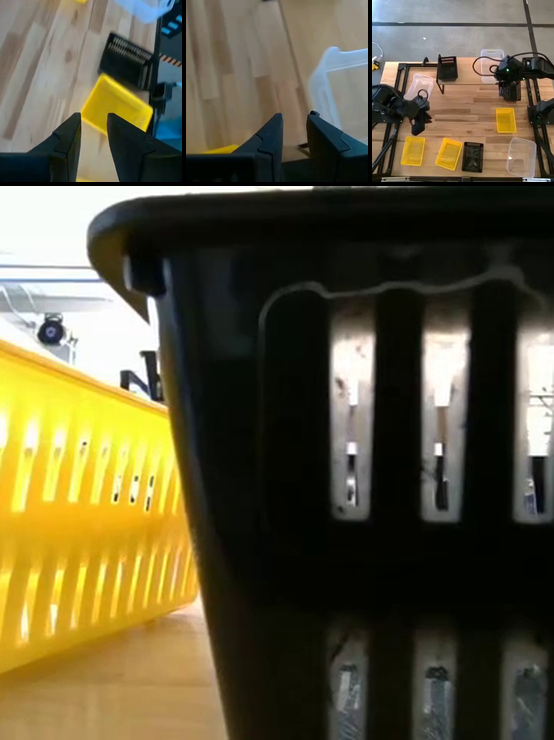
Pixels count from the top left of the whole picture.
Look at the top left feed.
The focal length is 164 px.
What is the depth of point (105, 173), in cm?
38.7
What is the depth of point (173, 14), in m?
0.697
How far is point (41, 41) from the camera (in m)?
0.404
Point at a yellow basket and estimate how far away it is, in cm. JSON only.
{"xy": [118, 109], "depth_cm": 42.8}
